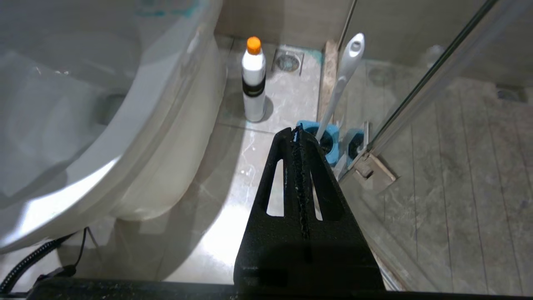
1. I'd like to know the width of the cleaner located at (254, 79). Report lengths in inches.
Close to 2.3 in.
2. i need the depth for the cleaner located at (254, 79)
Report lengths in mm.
655 mm from the camera.
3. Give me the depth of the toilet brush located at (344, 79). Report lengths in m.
It's roughly 0.427 m from the lens.
